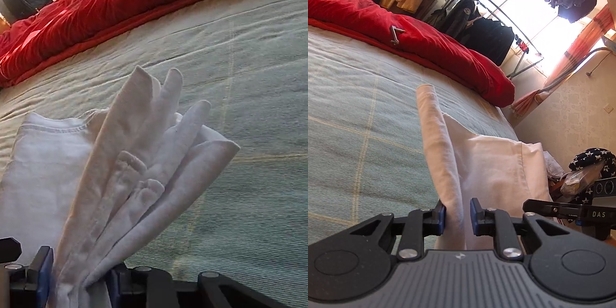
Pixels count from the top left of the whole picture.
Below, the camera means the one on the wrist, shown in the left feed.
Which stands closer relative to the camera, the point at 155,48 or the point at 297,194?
the point at 297,194

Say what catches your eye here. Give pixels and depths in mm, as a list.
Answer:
- bedspread (292, 148): 265 mm

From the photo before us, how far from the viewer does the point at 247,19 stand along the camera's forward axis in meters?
0.487

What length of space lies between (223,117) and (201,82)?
0.101m

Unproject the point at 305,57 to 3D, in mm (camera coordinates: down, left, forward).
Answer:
(-123, -200, 345)

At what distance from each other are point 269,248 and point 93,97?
1.569ft

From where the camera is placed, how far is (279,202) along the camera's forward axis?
0.236 metres

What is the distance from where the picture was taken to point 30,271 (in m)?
0.090

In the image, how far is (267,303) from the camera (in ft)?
0.237

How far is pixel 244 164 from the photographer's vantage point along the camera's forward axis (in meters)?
0.281

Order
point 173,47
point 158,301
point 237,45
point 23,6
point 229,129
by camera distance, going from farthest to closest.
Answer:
point 23,6 > point 173,47 > point 237,45 > point 229,129 > point 158,301

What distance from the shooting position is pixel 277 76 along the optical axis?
350 millimetres

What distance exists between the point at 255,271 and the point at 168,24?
59.7 centimetres

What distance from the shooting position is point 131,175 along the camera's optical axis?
119 millimetres

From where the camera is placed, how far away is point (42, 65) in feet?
3.296

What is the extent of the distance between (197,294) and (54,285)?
0.172 ft

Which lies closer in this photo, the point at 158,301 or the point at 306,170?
the point at 158,301

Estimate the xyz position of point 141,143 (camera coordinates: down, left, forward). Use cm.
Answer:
(-0.4, 0.5, 12.6)
